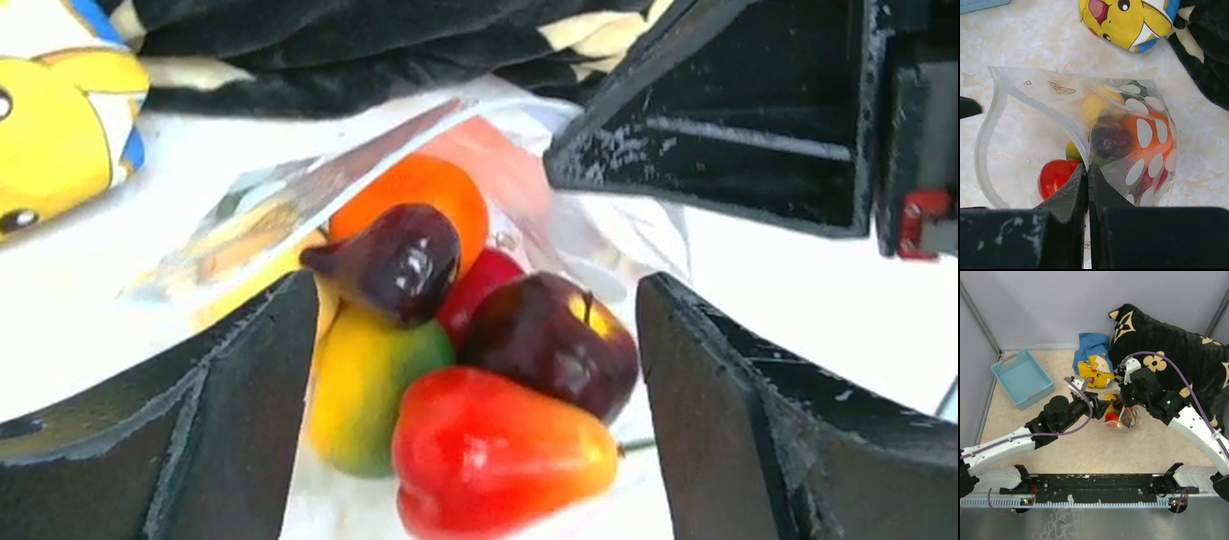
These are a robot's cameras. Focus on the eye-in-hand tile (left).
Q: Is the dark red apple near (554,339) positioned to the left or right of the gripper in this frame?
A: right
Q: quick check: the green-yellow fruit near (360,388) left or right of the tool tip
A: left
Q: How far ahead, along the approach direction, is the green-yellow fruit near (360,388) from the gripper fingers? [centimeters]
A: 4.8
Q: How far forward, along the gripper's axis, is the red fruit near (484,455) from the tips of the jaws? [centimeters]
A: 1.0
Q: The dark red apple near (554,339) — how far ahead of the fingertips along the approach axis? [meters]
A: 0.066
